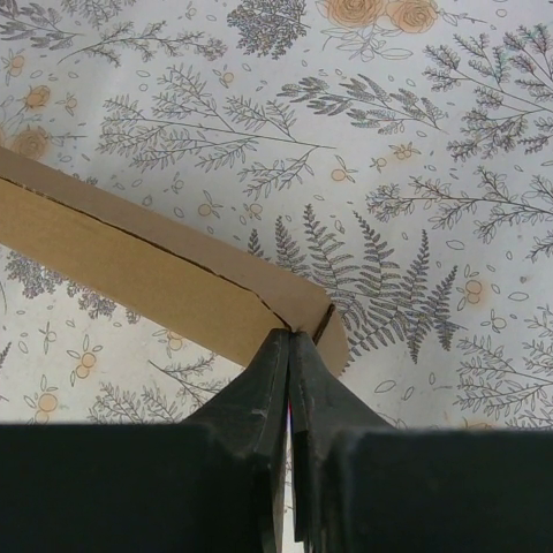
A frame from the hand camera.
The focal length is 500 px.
The distance separating the box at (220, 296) from the fingertips is 1.2 inches.
